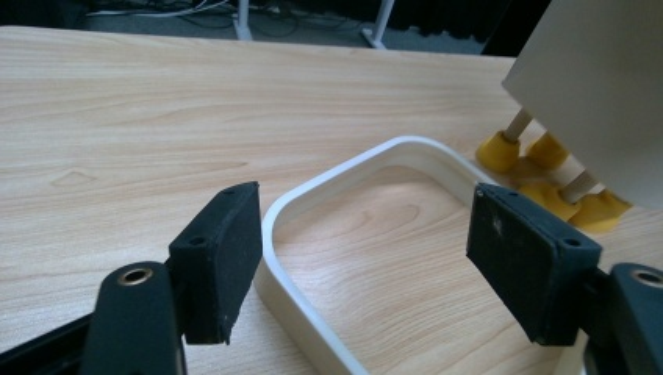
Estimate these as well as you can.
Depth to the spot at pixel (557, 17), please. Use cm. Depth: 22.2 cm.
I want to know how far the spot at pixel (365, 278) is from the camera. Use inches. That's 8.1 in.
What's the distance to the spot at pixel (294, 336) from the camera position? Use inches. The spot at pixel (294, 336) sits about 6.6 in away.
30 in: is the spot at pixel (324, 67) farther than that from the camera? No.
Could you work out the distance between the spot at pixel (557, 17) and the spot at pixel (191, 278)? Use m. Around 0.269 m.
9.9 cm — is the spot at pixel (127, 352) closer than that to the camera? Yes.
